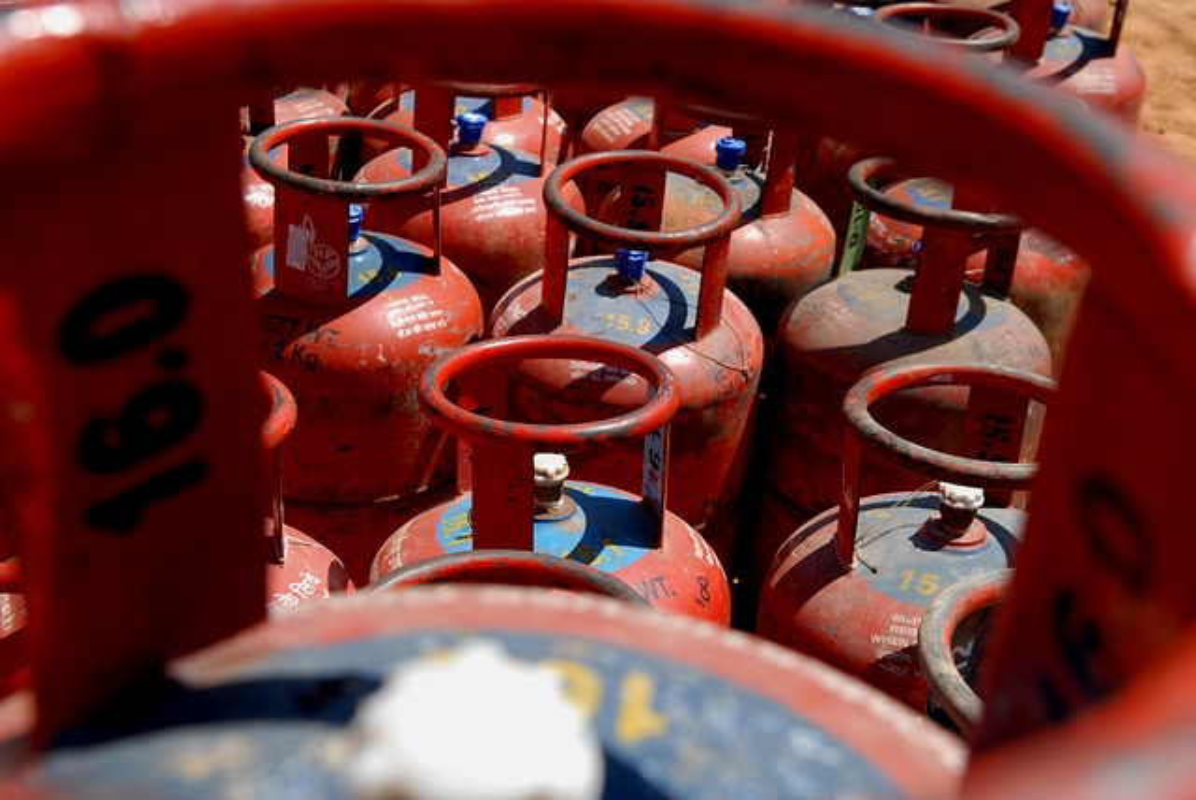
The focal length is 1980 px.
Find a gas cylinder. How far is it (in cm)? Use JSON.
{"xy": [355, 342], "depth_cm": 218.5}
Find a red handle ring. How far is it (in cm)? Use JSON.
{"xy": [507, 572], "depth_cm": 163.7}
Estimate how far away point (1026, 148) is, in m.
0.94
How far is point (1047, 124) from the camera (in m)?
0.93
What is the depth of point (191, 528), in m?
1.03
